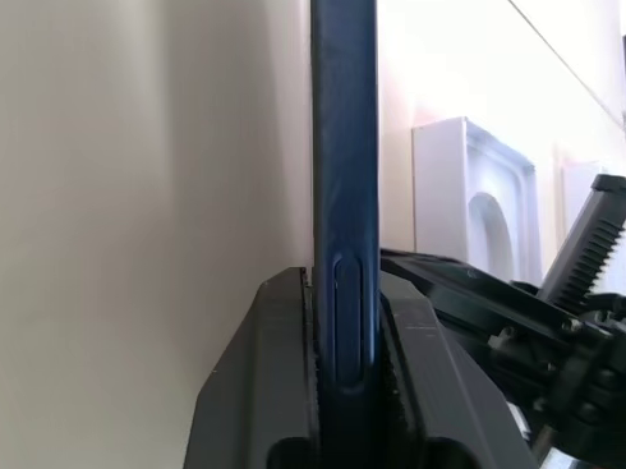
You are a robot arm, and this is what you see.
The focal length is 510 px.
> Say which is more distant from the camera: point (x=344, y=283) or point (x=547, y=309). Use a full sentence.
Looking at point (x=344, y=283) and point (x=547, y=309), the one further back is point (x=547, y=309).
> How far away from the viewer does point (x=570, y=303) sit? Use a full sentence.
Point (x=570, y=303) is at a depth of 16.5 cm.
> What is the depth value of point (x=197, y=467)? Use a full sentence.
The distance from the camera to point (x=197, y=467) is 5.7 cm.
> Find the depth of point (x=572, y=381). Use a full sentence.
The camera's distance to point (x=572, y=381) comes out to 14.0 cm.
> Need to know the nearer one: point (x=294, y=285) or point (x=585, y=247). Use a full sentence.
Of point (x=294, y=285) and point (x=585, y=247), nearest the camera position is point (x=294, y=285).
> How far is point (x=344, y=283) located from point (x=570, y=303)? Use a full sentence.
Taking depth into account, point (x=344, y=283) and point (x=570, y=303) are 12.5 cm apart.
